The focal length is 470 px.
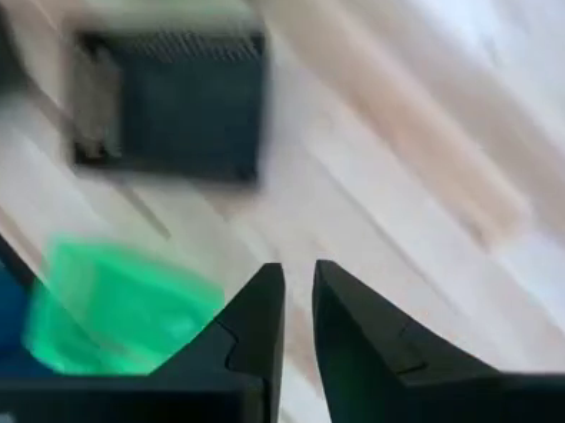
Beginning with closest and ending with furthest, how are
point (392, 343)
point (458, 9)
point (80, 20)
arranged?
point (392, 343), point (458, 9), point (80, 20)

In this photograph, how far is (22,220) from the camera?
1.435 ft

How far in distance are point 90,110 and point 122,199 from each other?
87 millimetres

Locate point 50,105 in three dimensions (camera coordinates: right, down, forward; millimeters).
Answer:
(-211, -97, 404)

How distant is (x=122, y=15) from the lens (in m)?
0.371

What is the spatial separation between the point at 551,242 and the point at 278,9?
25.9 centimetres

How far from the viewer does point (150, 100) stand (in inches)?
14.94

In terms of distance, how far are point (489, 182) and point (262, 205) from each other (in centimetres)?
17.0

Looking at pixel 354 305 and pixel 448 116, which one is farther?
pixel 448 116

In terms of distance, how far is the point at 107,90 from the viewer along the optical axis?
1.194ft

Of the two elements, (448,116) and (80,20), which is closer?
(448,116)

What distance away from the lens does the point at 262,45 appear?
317mm

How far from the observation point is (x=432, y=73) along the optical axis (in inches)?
12.93

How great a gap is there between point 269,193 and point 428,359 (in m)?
0.314

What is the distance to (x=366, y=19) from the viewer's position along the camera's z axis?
1.085 feet

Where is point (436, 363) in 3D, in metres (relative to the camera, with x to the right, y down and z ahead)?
(0.020, 0.020, 0.062)

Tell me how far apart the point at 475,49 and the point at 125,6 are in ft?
0.897

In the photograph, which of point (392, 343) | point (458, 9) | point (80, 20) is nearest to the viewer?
point (392, 343)

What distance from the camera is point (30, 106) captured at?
16.11 inches

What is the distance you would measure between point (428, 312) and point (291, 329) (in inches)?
4.41

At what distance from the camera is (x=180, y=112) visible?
375 millimetres

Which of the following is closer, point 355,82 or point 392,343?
point 392,343

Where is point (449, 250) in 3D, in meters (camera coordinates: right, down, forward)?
(0.124, 0.029, 0.351)
